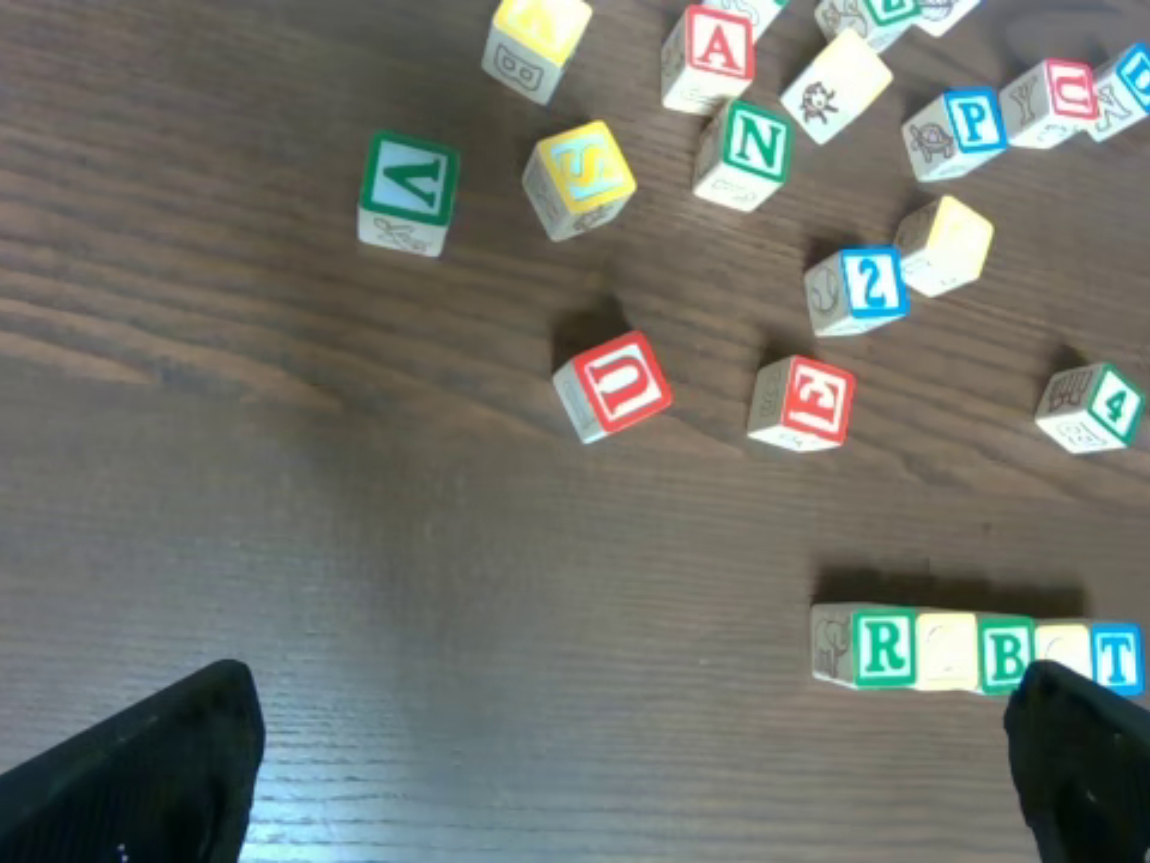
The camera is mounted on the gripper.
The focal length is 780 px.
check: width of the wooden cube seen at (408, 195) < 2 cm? No
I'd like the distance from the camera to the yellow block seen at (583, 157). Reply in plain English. Roughly 29 cm from the viewpoint.
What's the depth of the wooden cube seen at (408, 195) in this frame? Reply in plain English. It's 26 cm away.
